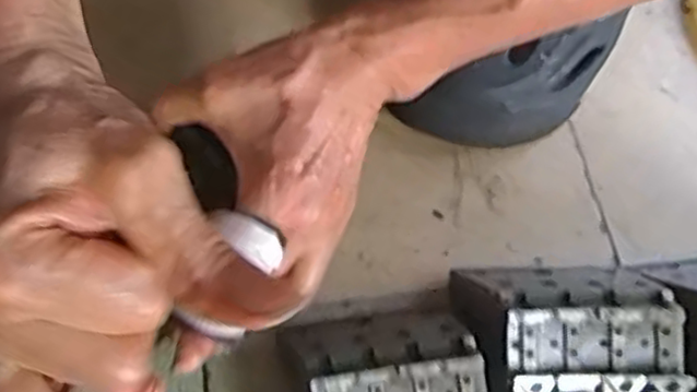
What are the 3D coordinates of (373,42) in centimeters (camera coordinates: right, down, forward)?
(0.9, -7.0, 32.8)

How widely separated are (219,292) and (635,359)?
0.801 ft

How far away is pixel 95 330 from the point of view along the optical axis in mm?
198

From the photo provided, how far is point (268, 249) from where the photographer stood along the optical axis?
314 millimetres

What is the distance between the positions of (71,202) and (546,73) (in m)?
0.288

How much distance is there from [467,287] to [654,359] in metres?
0.086

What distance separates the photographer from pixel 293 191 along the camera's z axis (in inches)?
12.69

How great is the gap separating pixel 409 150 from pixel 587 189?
0.335ft

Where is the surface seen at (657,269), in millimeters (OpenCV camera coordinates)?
(165, 38, 454)

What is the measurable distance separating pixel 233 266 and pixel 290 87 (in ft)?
0.470

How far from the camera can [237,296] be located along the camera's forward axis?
19.5 cm

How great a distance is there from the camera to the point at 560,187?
455 millimetres

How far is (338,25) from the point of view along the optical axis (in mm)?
330

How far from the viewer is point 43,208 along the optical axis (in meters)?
0.187

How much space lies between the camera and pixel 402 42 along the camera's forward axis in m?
0.329

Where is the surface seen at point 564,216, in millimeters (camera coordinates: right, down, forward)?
(117, 10, 449)

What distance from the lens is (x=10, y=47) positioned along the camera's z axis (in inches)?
8.29
